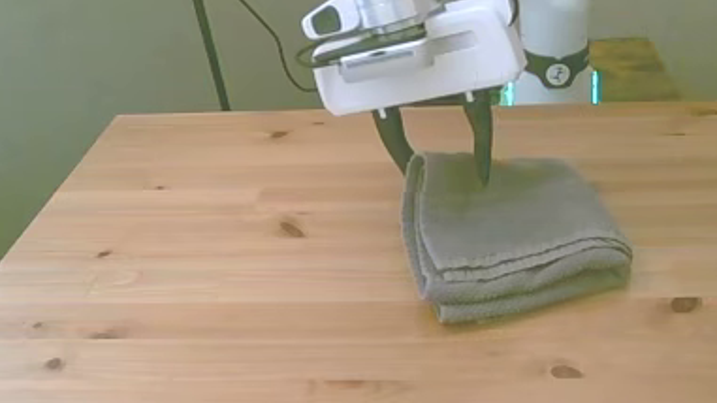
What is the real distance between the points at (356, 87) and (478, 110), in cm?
11.9
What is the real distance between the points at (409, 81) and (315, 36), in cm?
9.5
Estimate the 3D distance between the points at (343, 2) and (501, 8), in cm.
13.8
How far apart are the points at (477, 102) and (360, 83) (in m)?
0.113
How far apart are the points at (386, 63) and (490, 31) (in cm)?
10.5
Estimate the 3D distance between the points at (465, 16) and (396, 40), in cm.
6.6
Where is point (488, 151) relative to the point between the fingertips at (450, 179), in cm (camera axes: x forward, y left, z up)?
-2.9, -3.6, 2.8
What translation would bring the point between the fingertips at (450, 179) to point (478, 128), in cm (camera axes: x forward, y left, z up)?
-4.6, -2.6, 4.8
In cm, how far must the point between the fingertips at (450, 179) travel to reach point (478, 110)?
8.8
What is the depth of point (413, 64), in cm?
67.9
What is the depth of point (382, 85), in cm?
69.7
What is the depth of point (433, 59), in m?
0.671
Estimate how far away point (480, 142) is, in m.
0.699
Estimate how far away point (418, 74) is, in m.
0.681
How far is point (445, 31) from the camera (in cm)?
65.6
